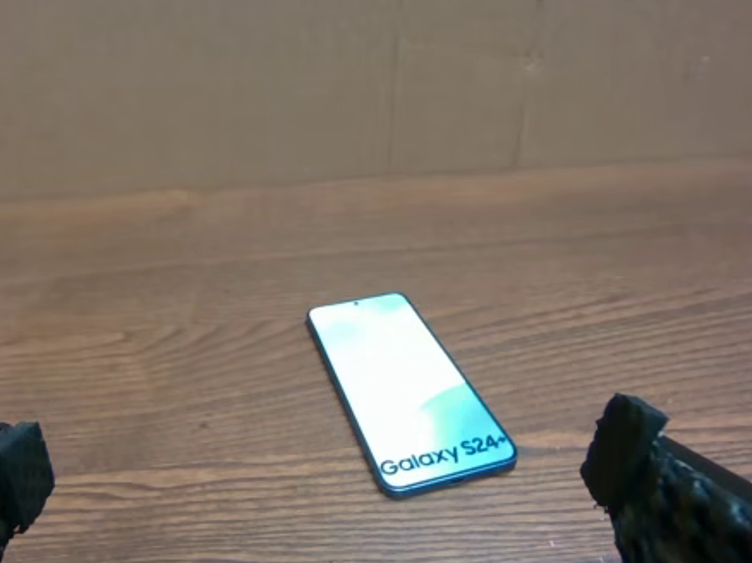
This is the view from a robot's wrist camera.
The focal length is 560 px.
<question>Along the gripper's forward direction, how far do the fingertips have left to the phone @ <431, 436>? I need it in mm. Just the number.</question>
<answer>155</answer>
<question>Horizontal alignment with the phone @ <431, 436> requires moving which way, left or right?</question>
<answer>right</answer>
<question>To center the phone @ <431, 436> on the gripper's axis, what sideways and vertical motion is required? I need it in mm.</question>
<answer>right: 72 / down: 146</answer>
